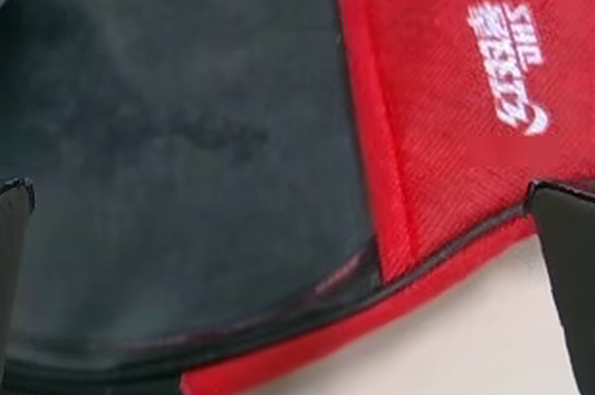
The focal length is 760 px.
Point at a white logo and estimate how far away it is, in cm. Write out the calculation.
Position in the image: (509, 66)
Edges: (486, 75), (539, 57)
Size in the image = sqrt((539 - 486)^2 + (75 - 57)^2) = 56 px
Actual size ≈ 1.4 cm
Depth = focal length * actual size / size in the image = 760 * 1.4 / 56 = 19.0 cm
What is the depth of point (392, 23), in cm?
20.1
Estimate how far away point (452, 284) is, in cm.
17.2
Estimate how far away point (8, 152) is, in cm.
20.5
